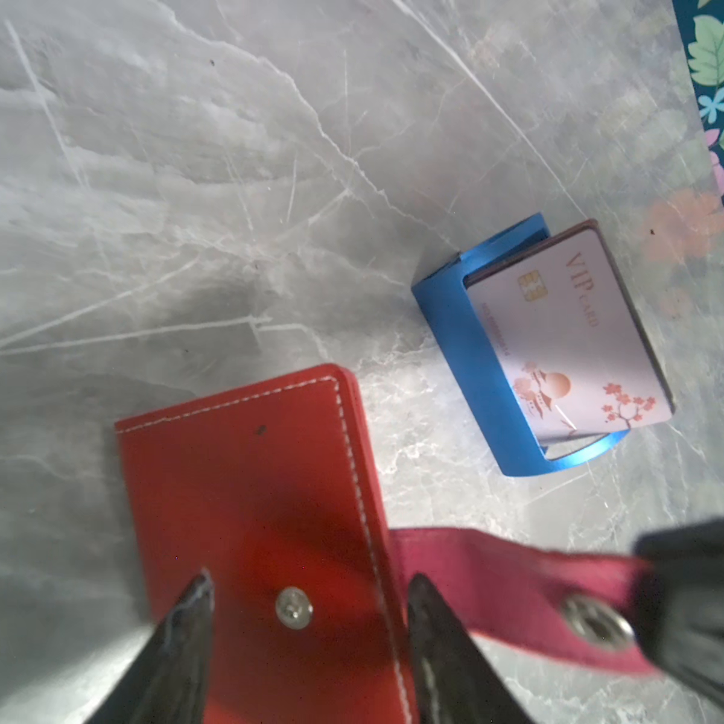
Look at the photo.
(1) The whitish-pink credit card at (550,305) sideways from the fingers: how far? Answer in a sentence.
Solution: Lining my fingers up with the whitish-pink credit card at (550,305) takes a sideways move of 10.0 cm to the right.
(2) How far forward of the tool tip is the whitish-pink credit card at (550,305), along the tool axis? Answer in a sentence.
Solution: Depth-wise, along the approach, the whitish-pink credit card at (550,305) lies in front of the fingers by 10.6 cm.
